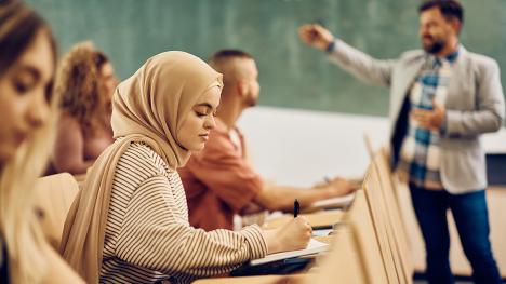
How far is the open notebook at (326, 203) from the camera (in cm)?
478.8
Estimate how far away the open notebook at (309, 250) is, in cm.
357.1
